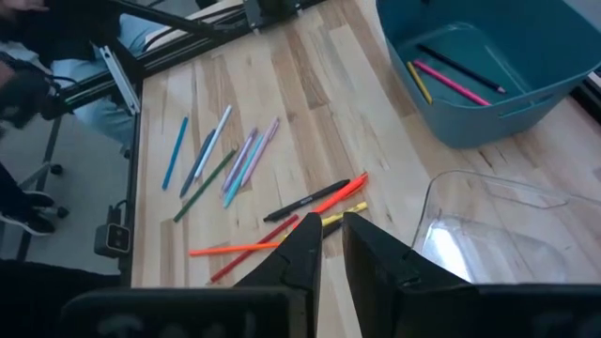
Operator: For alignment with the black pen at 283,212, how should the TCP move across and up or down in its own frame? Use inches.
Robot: left by 1.5 / down by 6.6
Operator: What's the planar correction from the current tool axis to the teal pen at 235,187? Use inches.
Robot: left by 4.8 / down by 5.9
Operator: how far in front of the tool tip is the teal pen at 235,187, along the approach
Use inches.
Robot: 14.7
